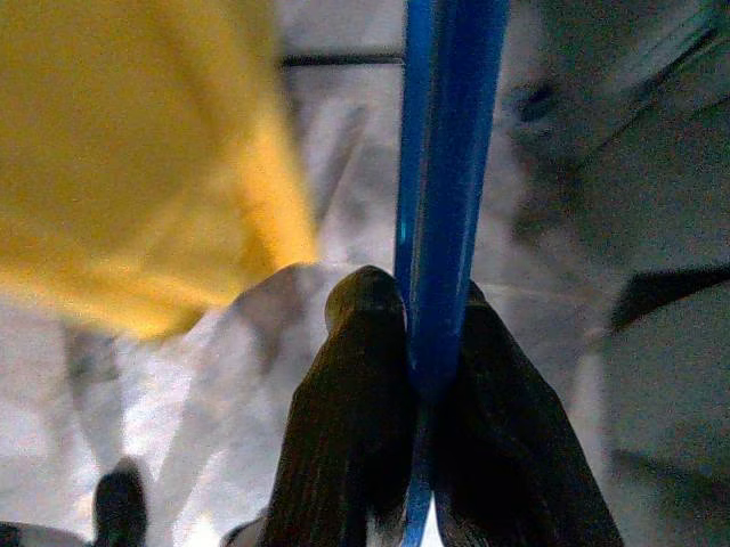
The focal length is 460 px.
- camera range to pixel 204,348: 70 centimeters
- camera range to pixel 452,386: 7 centimeters
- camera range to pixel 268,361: 69 centimeters
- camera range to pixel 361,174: 80 centimeters
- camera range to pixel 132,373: 70 centimeters
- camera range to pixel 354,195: 79 centimeters
